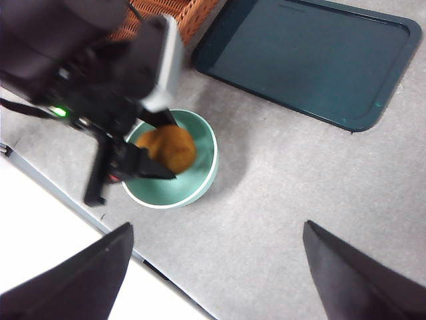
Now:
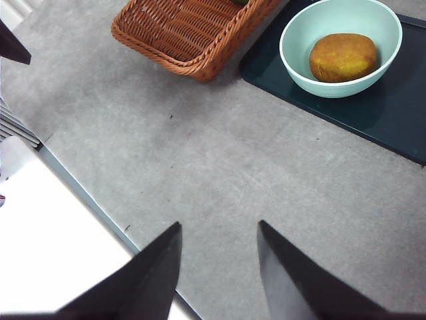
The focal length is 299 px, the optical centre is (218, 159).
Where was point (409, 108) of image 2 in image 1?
[339, 84]
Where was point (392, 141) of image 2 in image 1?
[325, 113]
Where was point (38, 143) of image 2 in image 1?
[6, 148]
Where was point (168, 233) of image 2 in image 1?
on the gripper
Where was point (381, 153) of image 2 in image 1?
[318, 125]
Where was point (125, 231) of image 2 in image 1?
[101, 219]
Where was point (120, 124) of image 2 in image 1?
hidden
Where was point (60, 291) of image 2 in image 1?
hidden
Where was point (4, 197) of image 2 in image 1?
out of view
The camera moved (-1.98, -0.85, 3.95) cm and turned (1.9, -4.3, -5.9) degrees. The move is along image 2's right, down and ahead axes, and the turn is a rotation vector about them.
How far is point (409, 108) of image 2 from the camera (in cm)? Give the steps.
Match in image 1: (339, 84)
Lens distortion: small
Without the rotation = (339, 84) rotated by (-1.9, 4.3, 5.9) degrees = (372, 106)
Shift in x = 372 - 409 = -37 px
Pixels from centre = 372 - 218 = 154 px
Depth = (focal length * move right - pixels from centre * move ahead) / shift = (299 * (-1.98) - 154 * 3.95) / (-37) = (-592.02 - 608.3) / (-37) = -1200.32 / (-37) = 32.4 cm
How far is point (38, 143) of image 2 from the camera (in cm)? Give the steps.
Match in image 1: (6, 148)
Lens distortion: small
Without the rotation = (6, 148) rotated by (-1.9, 4.3, 5.9) degrees = (40, 139)
Shift in y = 139 - 143 = -4 px, too small to triangulate
Depth ~ 47.6 cm
